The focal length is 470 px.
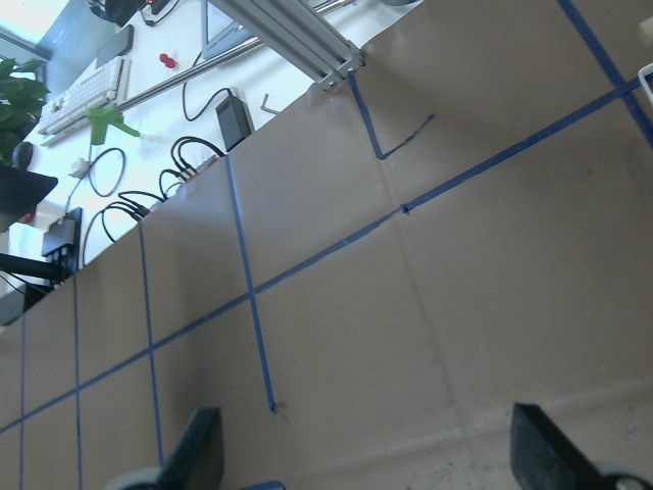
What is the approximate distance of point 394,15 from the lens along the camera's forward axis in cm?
69.8

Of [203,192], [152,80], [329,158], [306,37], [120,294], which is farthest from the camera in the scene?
[152,80]

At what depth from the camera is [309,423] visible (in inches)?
21.95

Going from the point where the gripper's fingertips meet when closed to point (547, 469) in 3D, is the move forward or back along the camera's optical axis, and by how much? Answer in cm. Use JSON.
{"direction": "back", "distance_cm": 4.0}

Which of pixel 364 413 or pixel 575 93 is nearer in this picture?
pixel 575 93

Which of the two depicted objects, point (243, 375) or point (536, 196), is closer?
point (536, 196)

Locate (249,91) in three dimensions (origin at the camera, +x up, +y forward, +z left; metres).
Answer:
(0.282, 0.870, 0.145)

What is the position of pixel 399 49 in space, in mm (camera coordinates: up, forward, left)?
(241, 585, -87)

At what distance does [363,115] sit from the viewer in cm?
60.0

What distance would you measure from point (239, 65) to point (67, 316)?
60.9 centimetres

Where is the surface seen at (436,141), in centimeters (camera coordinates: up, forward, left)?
(11.6, 53.0, -12.0)

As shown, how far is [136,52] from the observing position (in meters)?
1.17

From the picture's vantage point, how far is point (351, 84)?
61.9 centimetres

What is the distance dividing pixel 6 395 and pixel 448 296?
107.1 centimetres

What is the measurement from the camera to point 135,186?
104.4 cm

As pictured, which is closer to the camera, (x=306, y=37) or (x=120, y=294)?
(x=306, y=37)

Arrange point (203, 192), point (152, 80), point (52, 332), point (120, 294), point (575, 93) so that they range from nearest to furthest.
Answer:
point (575, 93), point (203, 192), point (120, 294), point (52, 332), point (152, 80)

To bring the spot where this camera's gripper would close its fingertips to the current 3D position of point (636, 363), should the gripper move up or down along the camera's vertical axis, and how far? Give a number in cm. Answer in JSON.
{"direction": "down", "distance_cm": 3.8}

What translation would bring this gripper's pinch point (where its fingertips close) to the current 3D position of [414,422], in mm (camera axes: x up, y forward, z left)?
(-122, 320, -75)

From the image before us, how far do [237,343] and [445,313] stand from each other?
12.07 inches

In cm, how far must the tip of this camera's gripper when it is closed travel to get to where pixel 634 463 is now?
32.7

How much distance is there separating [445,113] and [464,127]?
30 mm

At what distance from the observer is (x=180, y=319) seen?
29.30 inches

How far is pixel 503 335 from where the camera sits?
44.6cm

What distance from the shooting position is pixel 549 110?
462 mm

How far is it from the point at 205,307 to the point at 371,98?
0.38 m

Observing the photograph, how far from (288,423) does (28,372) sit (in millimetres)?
754
